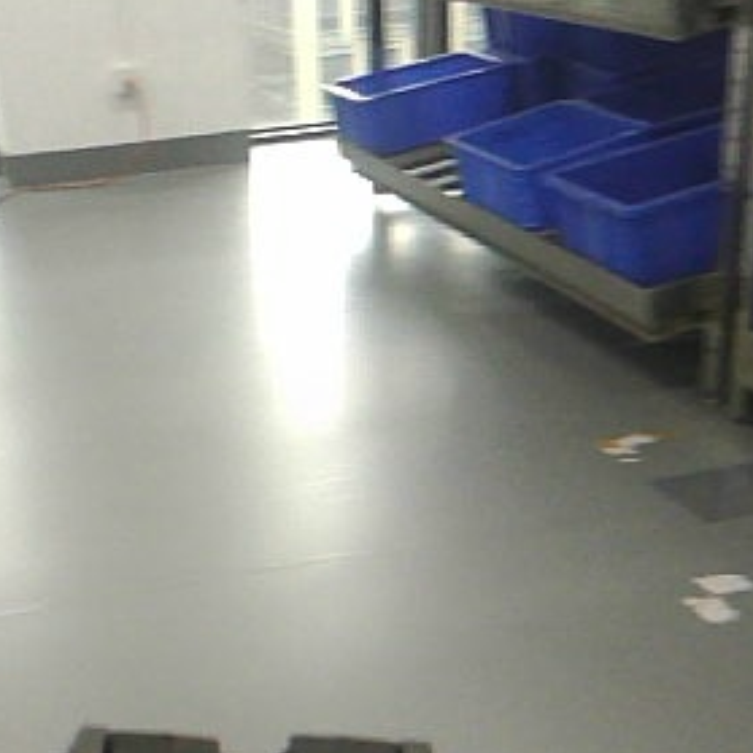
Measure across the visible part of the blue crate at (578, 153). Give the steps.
Actual span ≈ 40.6 cm
Endpoints: (468, 193), (641, 131)
Span in the image = √((641 - 468)² + (193 - 131)²) = 184 px
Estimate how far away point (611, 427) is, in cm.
245.3
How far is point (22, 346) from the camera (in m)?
3.211
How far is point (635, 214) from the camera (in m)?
2.525
